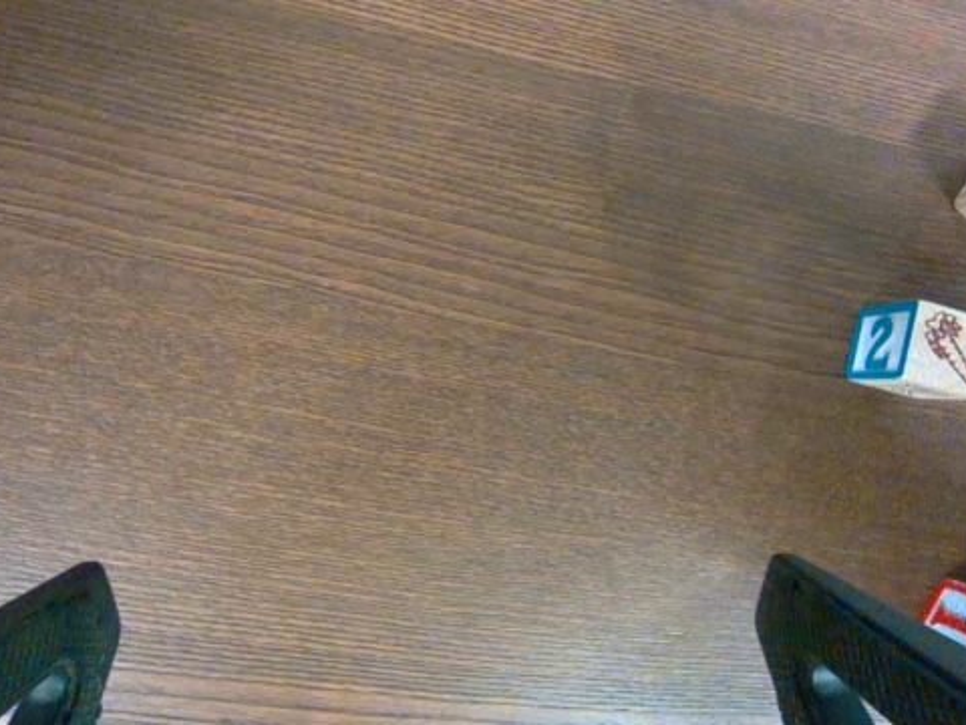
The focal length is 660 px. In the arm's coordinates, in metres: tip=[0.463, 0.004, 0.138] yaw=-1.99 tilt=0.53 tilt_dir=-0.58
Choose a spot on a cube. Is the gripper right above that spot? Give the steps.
Cube: at (920, 343)
Spot straight below the gripper: (402, 481)
Offset right in the image ≈ 0.183 m
Offset up in the image ≈ 0.051 m
Image right, in the arm's axes = (cos(yaw), sin(yaw)) = (cos(-1.99), sin(-1.99)) = (-0.407, -0.913)
Image up, in the arm's axes = (-sin(yaw), cos(yaw)) = (0.913, -0.407)
Move = offset right × image right + offset up × image up = 0.183 × (-0.407, -0.913) + 0.051 × (0.913, -0.407) = (-0.028, -0.188) m
New position = tip + move = (0.463, 0.004) + (-0.028, -0.188) = (0.435, -0.184) m
Length of the move = √((-0.028)² + (-0.188)²) = 0.190 m
Lined up (within 0.02 m)? 0.190 ≥ 0.02, so no
